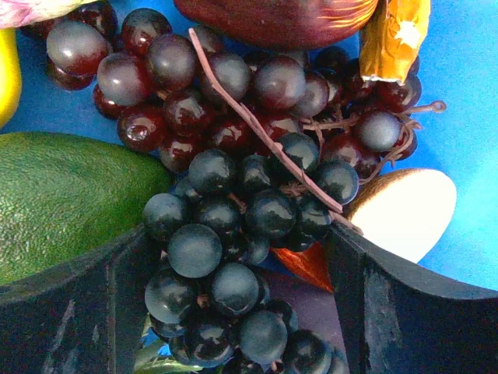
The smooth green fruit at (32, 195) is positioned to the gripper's left.
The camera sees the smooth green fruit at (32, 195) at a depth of 0.114 meters.
